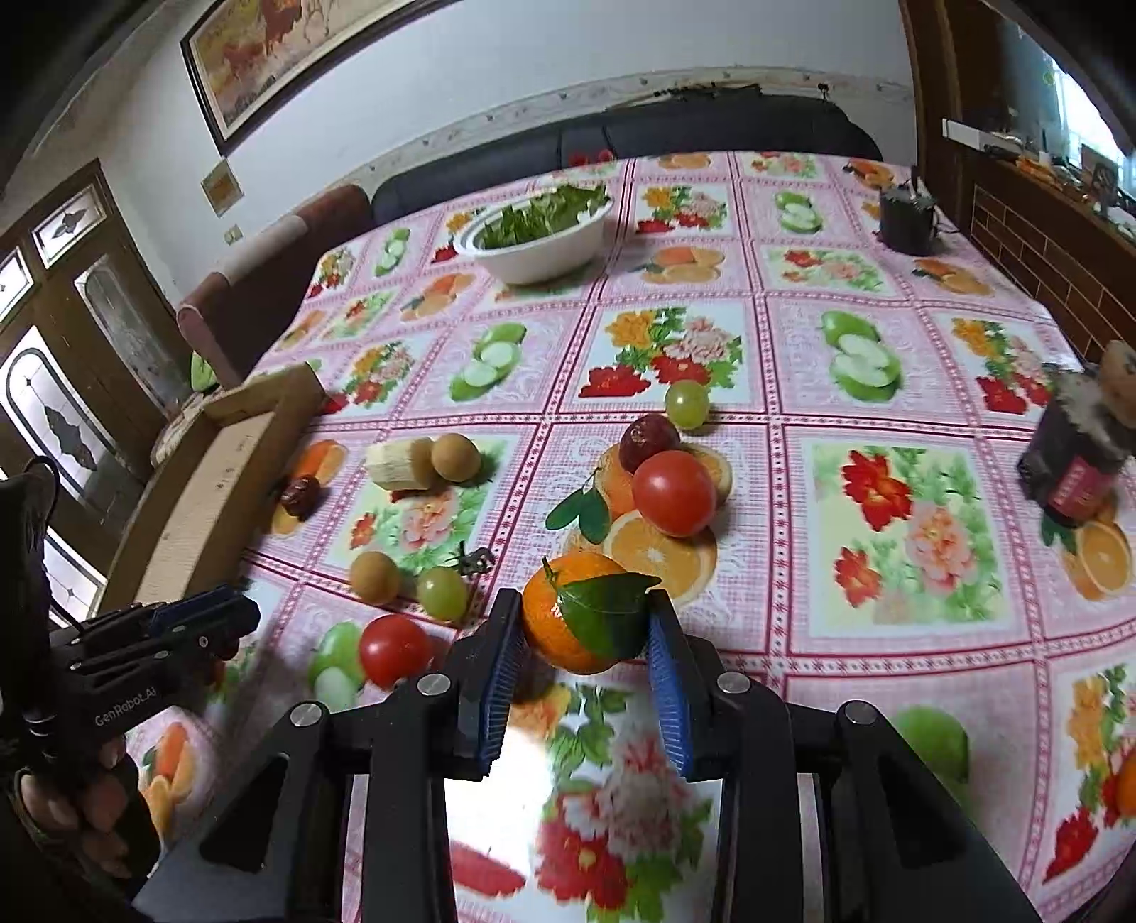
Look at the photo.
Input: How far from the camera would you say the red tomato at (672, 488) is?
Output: That's 16.3 centimetres.
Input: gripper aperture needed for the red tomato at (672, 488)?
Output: Approximately 3.5 centimetres.
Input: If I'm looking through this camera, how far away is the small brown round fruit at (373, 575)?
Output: Roughly 18.1 centimetres from the viewpoint.
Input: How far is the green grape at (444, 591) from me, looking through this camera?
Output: 16.9 centimetres from the camera.
